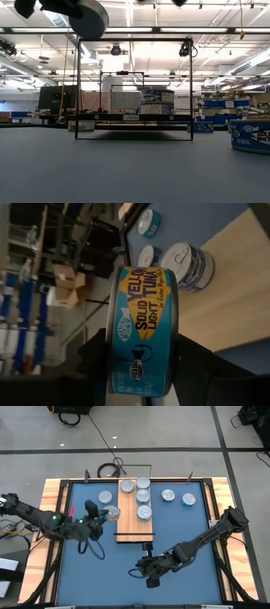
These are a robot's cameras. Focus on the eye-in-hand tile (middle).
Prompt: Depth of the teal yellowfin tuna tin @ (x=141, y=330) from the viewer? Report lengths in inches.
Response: 3.4

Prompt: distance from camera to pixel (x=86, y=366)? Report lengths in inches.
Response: 2.4

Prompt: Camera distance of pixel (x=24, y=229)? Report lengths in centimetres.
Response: 418.1

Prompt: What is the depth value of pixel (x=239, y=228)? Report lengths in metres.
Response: 0.311

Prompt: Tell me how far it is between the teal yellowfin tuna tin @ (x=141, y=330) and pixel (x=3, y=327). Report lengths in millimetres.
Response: 5311

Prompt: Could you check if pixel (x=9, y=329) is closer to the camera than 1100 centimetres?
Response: Yep.

